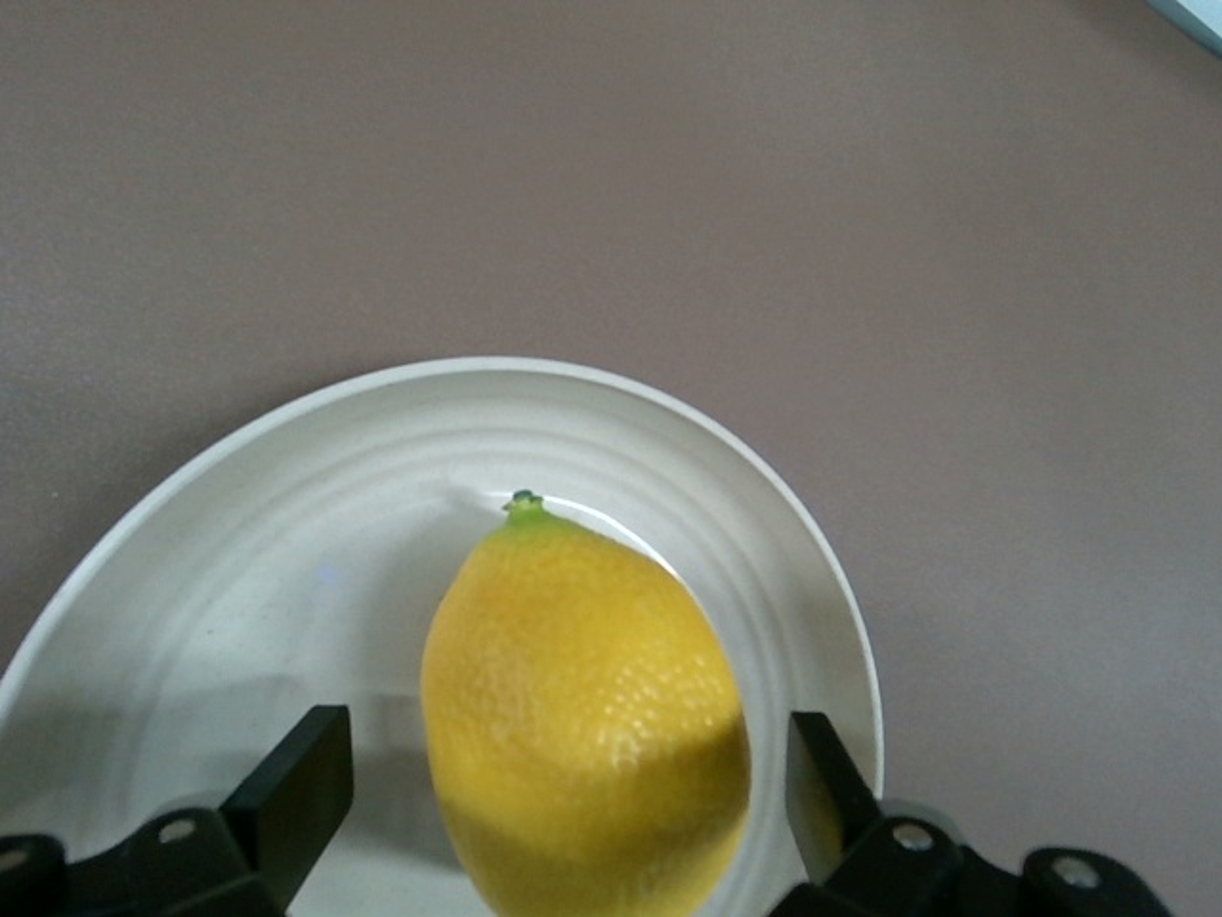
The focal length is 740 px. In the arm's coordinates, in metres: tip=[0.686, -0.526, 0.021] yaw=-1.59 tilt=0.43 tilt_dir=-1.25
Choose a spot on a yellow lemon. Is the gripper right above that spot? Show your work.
Yellow lemon: at (583, 707)
Spot straight below the gripper: (570, 746)
Error right in the image ~ -0.012 m
Error up in the image ~ 0.020 m
Image right, in the arm's axes = (cos(yaw), sin(yaw)) = (cos(-1.59), sin(-1.59)) = (-0.019, -1.000)
Image up, in the arm's axes = (-sin(yaw), cos(yaw)) = (1.000, -0.019)
Move = error right * image right + error up * image up = -0.012 * (-0.019, -1.000) + 0.020 * (1.000, -0.019) = (0.020, 0.012) m
New position = tip + move = (0.686, -0.526) + (0.020, 0.012) = (0.706, -0.514) m
Distance to move = sqrt(0.020**2 + 0.012**2) = 0.023 m
Lined up (within 0.02 m)? 0.023 >= 0.02, so no
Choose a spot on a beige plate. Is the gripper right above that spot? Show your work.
Beige plate: at (249, 554)
Spot straight below the gripper: (570, 746)
Error right in the image ~ -0.065 m
Error up in the image ~ 0.045 m
Image right, in the arm's axes = (cos(yaw), sin(yaw)) = (cos(-1.59), sin(-1.59)) = (-0.019, -1.000)
Image up, in the arm's axes = (-sin(yaw), cos(yaw)) = (1.000, -0.019)
Move = error right * image right + error up * image up = -0.065 * (-0.019, -1.000) + 0.045 * (1.000, -0.019) = (0.046, 0.064) m
New position = tip + move = (0.686, -0.526) + (0.046, 0.064) = (0.732, -0.462) m
Distance to move = sqrt(0.046**2 + 0.064**2) = 0.079 m
Lined up (within 0.02 m)? 0.079 >= 0.02, so no
